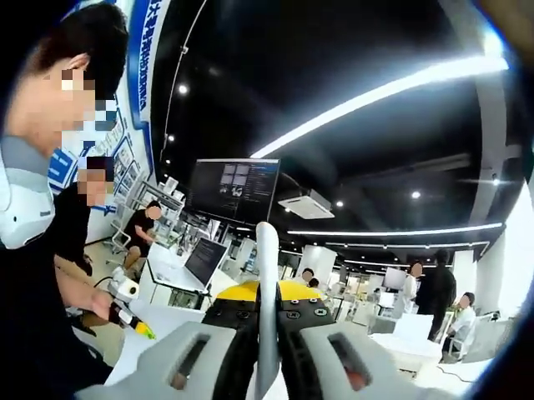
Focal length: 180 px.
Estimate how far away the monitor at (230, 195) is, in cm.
98.3
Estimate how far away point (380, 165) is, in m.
2.316
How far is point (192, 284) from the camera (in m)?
0.711
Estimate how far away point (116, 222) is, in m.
2.677
